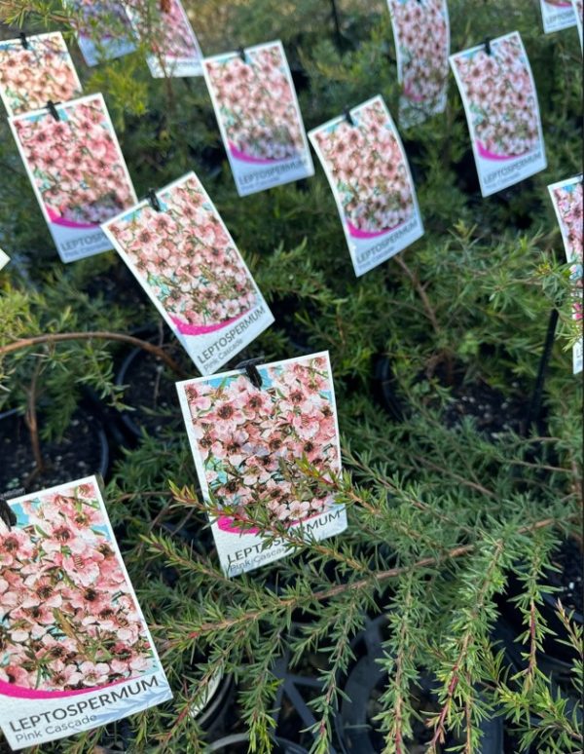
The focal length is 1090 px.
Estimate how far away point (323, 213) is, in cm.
92.7
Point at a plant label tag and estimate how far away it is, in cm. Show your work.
Location: (266, 457)
Endpoints: (264, 564), (266, 365)
Size in pixels = √((266 - 264)² + (564 - 365)²) = 199 px
Physical size ≈ 12.0 cm
Depth = focal length · physical size / size in pixels = 1090 · 12.0 / 199 = 65.7 cm
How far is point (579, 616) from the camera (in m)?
0.730
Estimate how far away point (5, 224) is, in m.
0.911
